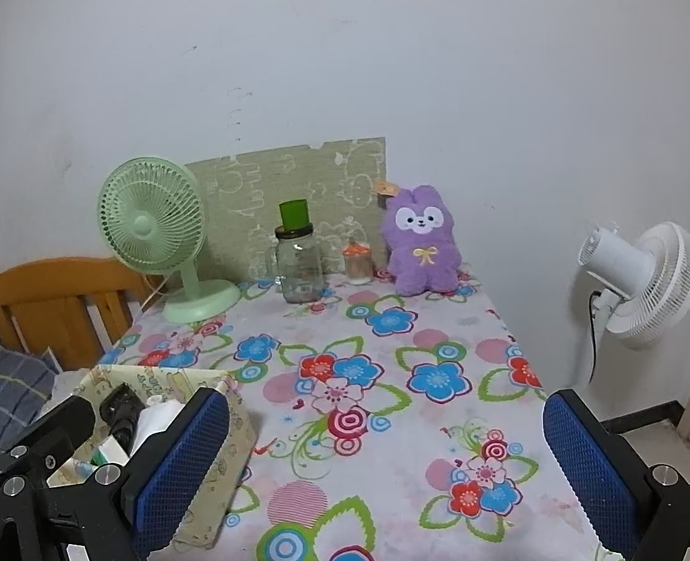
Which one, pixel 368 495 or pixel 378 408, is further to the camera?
pixel 378 408

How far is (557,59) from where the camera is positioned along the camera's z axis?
0.643 metres

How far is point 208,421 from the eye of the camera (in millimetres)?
97

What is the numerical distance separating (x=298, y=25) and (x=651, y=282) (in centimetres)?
88.9

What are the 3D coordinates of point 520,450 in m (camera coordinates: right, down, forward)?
(0.176, 0.176, 0.337)

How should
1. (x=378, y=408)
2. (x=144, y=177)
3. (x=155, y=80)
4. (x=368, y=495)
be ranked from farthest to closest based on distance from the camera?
1. (x=155, y=80)
2. (x=144, y=177)
3. (x=378, y=408)
4. (x=368, y=495)

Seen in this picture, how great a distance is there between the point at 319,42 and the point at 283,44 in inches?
2.92

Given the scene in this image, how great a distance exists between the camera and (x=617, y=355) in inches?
36.17

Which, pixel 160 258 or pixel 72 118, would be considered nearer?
pixel 160 258

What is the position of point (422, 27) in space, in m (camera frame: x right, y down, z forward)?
(0.145, -0.516, 0.650)

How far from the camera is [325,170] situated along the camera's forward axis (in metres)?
0.782

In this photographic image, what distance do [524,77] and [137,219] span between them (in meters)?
0.803

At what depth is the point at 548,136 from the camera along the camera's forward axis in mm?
714

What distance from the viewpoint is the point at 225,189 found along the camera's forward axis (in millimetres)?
808

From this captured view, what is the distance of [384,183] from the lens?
78.1 cm

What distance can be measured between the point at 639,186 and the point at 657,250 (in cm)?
22.4

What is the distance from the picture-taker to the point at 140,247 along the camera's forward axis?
614 mm
